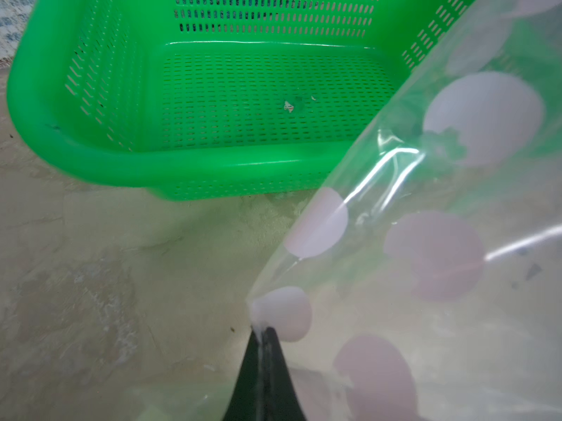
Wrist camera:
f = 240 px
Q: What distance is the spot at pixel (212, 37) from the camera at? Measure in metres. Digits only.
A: 0.277
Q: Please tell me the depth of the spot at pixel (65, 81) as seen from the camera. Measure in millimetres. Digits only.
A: 120
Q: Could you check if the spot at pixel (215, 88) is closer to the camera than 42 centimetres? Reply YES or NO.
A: YES
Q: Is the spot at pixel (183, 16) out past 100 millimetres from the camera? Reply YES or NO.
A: YES
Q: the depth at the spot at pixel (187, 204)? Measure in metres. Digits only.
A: 0.194
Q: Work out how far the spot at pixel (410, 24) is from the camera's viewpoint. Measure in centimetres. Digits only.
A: 29.5
